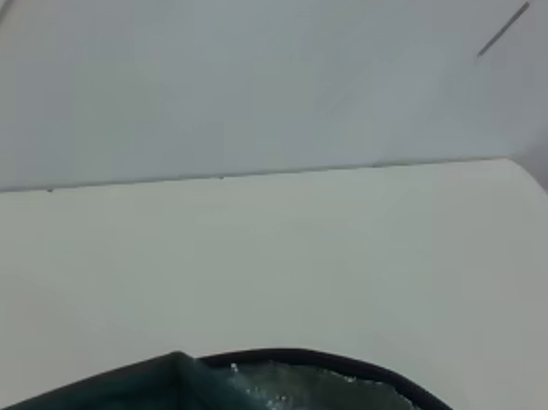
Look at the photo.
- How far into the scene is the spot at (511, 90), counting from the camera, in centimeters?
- 80.1 centimeters.
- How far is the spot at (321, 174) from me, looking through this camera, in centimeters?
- 73.3 centimeters.
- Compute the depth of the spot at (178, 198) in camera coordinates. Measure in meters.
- 0.621 meters.
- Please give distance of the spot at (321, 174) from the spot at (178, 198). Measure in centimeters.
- 14.1 centimeters.
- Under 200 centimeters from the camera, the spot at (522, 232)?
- Yes.
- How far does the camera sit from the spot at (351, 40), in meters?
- 0.608 meters.
